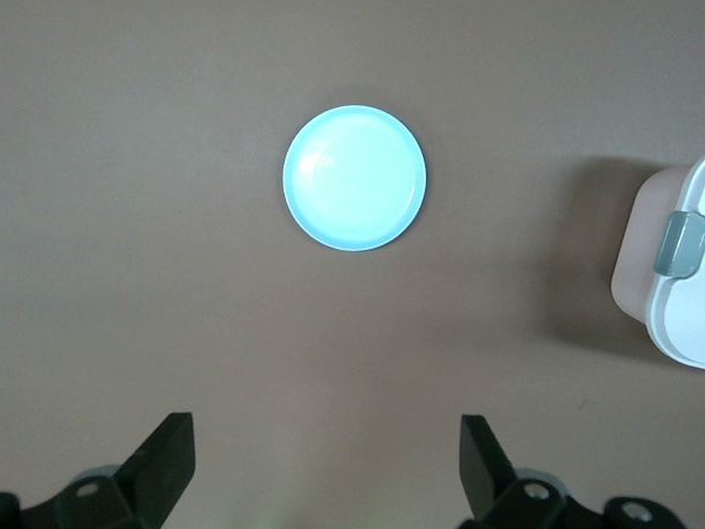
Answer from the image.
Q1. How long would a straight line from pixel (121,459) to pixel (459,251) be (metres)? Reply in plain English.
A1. As the crow flies, pixel (121,459) to pixel (459,251) is 0.592 m.

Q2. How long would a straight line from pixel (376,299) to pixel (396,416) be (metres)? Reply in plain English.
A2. As the crow flies, pixel (376,299) to pixel (396,416) is 0.175 m.

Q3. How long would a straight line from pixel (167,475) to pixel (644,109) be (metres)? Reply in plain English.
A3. As the crow flies, pixel (167,475) to pixel (644,109) is 0.666 m.

